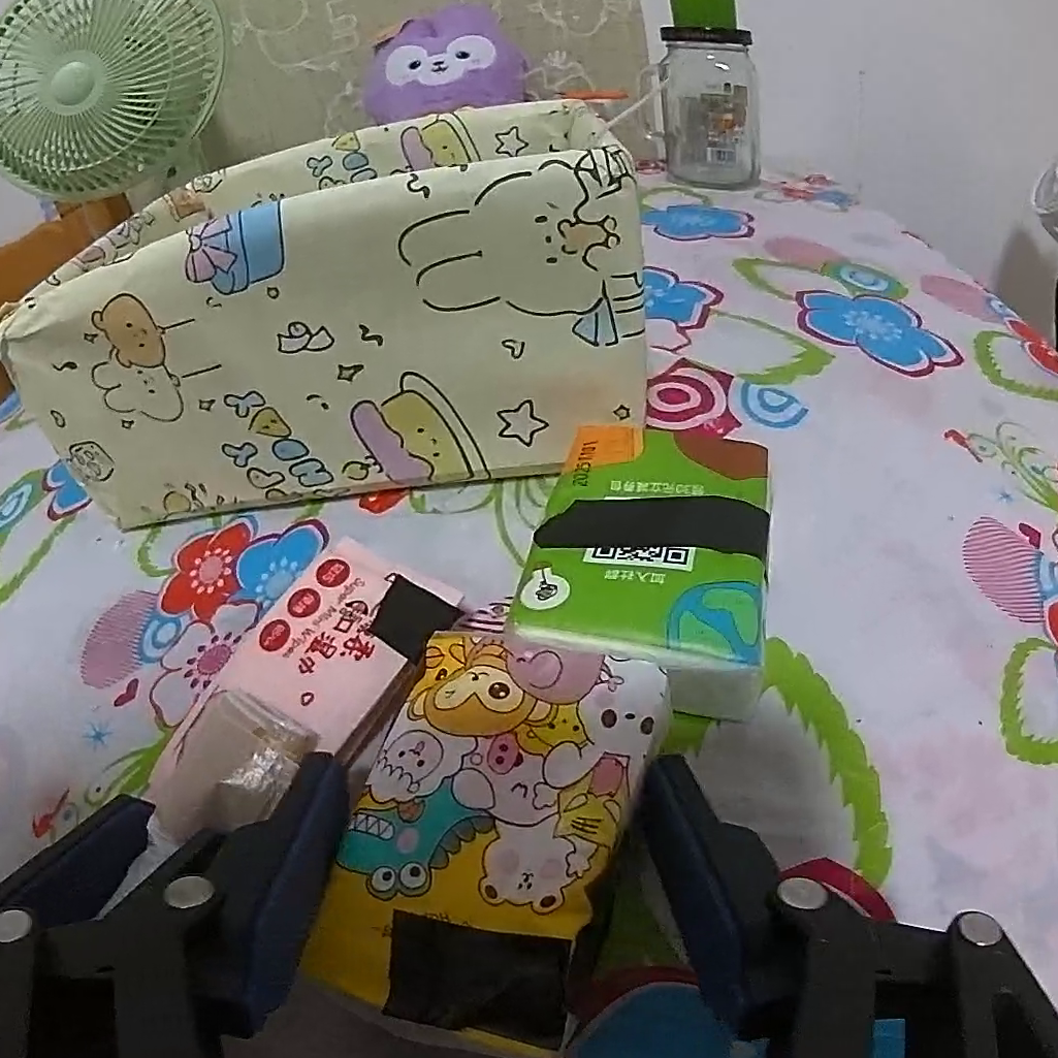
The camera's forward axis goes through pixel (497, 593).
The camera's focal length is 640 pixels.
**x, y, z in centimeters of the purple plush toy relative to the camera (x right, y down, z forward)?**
(-3.9, -44.0, 36.9)

